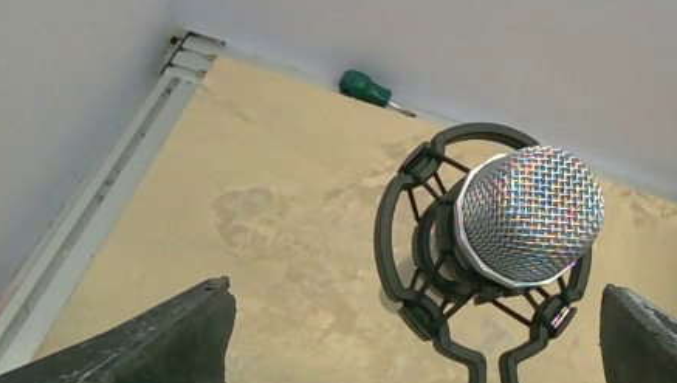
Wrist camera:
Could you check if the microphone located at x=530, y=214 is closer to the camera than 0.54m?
yes
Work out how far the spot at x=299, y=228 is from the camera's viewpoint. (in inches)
That's 25in.
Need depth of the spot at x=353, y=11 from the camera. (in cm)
Maybe 73cm.
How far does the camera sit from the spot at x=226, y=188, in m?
Roughly 0.66m from the viewpoint.
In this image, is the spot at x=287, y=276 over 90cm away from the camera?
no
